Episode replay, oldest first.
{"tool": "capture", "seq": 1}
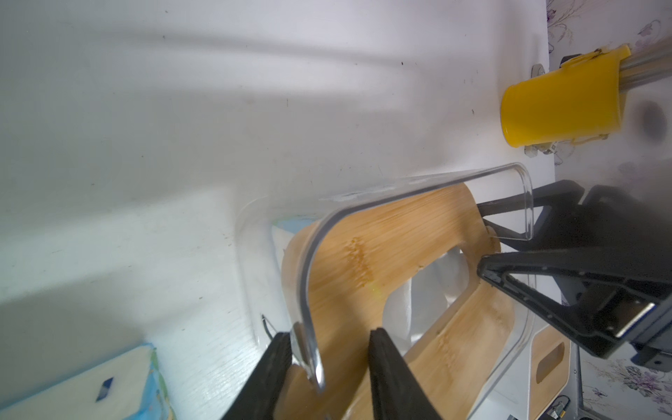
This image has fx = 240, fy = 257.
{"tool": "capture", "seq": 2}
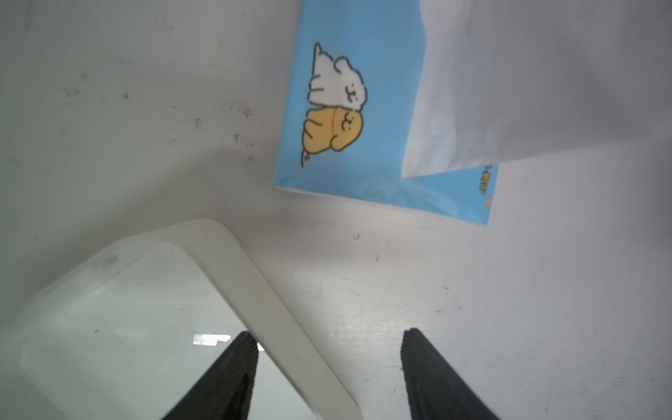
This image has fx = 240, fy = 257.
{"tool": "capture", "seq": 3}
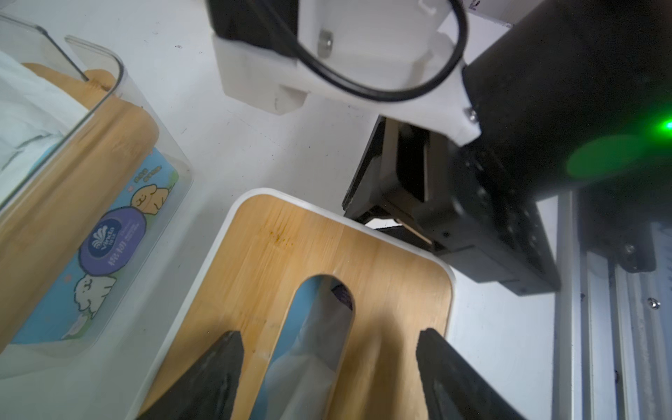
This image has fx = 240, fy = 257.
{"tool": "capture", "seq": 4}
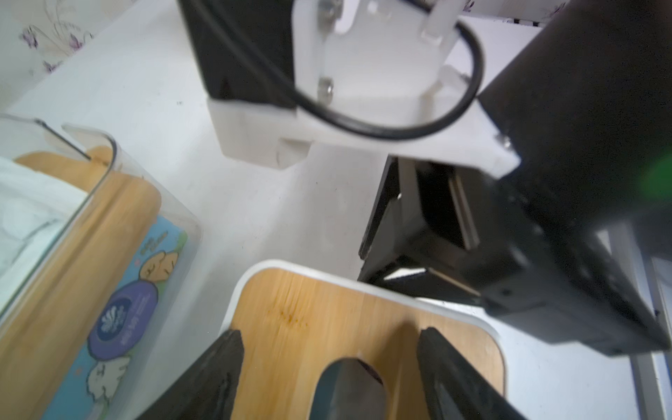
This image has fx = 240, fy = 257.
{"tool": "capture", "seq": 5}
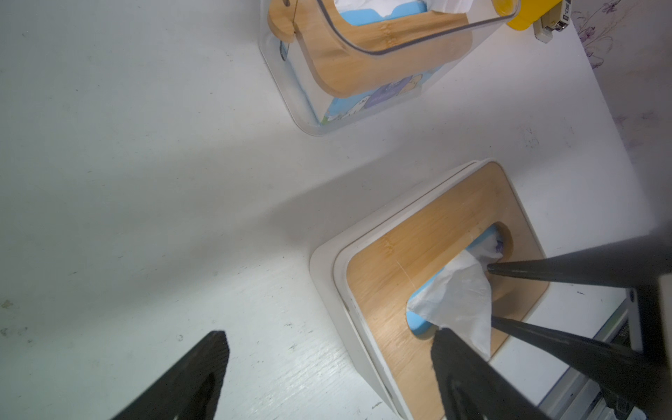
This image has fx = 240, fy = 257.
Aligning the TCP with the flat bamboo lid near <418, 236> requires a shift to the right.
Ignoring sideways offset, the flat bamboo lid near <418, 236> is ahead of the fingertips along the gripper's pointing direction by 7.4 centimetres.
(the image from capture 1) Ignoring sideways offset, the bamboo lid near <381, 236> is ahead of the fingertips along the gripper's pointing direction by 3.3 centimetres.
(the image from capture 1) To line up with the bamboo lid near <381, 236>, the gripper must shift right.
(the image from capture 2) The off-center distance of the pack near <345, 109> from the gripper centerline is 0.5 centimetres right.
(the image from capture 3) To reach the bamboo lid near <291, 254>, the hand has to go left.
